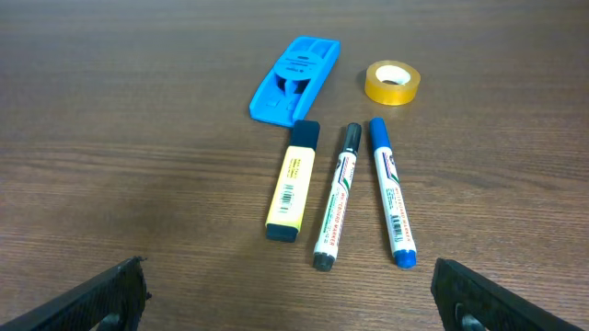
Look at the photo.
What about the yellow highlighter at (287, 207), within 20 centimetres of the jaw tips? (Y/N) Y
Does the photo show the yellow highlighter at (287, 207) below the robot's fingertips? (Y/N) N.
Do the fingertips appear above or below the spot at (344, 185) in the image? In the image, the fingertips are below the spot at (344, 185).
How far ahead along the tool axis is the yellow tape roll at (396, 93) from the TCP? Looks like 9.3 inches.
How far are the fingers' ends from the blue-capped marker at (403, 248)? That's about 5.2 inches.
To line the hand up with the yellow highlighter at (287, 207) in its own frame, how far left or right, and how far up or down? The gripper should go 0.2 inches to the left and 1.9 inches down.
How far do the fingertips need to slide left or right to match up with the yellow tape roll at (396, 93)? Close to 4.1 inches to the right.
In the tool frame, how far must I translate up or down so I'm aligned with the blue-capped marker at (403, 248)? It's 2.5 inches down.
